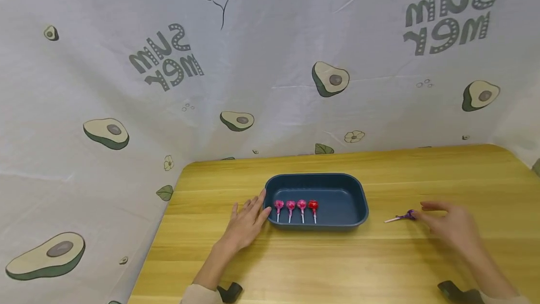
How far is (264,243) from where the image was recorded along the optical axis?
0.545 m

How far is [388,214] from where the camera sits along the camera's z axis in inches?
21.98

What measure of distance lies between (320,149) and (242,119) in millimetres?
274

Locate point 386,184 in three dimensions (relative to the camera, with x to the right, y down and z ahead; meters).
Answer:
(0.317, 0.098, 0.629)

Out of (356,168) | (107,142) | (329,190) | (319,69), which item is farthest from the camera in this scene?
(356,168)

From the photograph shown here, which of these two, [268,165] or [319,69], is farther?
[268,165]

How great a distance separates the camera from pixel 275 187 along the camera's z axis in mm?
644

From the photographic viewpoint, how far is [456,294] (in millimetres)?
399

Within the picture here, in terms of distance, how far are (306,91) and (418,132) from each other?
362 mm

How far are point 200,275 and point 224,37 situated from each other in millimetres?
537

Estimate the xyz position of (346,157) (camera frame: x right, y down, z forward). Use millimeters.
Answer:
(241, 20, 728)

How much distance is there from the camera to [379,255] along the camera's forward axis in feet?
1.604

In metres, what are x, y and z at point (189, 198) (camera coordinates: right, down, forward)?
(-0.250, 0.160, 0.683)

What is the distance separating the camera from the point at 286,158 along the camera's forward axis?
2.487 ft

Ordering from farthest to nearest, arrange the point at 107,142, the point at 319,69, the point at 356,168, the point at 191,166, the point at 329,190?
the point at 191,166 → the point at 356,168 → the point at 329,190 → the point at 319,69 → the point at 107,142

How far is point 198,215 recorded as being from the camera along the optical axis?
0.627 meters

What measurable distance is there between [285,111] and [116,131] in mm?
419

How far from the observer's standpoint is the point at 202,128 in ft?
2.232

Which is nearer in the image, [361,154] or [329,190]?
[329,190]

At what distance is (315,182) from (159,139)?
0.466 meters

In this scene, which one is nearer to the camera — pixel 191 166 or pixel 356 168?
pixel 356 168

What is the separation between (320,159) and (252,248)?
0.365 meters

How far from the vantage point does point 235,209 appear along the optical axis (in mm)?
589
